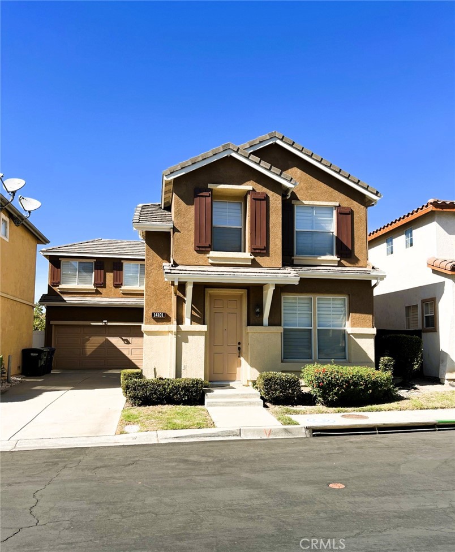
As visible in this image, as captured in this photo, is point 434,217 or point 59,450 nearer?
point 59,450

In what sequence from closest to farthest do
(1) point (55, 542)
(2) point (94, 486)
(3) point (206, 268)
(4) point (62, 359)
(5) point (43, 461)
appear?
(1) point (55, 542) < (2) point (94, 486) < (5) point (43, 461) < (3) point (206, 268) < (4) point (62, 359)

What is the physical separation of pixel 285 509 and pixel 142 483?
6.88ft

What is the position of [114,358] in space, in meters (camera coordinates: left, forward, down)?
(5.76, 24.69, 4.18)

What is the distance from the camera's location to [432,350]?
16.1 m

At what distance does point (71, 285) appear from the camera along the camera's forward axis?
2514 cm

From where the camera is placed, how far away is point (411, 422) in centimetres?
1034

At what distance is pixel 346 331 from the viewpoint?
14727mm

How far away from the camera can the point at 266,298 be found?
1379 cm

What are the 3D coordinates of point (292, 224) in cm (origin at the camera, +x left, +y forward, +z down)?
(-198, 1488, -157)

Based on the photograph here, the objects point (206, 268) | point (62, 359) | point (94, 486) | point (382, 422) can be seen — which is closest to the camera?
point (94, 486)

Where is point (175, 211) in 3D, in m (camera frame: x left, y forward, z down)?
(1.46, 13.52, -1.80)

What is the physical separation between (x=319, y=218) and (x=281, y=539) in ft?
37.7

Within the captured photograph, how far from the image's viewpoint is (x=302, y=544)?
4656mm

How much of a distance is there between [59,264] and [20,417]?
15.3 metres

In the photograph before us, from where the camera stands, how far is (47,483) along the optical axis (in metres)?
6.66

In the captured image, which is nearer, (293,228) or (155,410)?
(155,410)

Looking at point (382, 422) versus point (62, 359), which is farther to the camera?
point (62, 359)

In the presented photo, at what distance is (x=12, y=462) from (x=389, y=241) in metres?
16.4

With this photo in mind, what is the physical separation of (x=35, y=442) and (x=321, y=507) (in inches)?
230

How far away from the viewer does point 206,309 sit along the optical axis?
13828mm

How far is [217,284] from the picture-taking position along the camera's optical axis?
45.2 feet

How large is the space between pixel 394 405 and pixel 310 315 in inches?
146
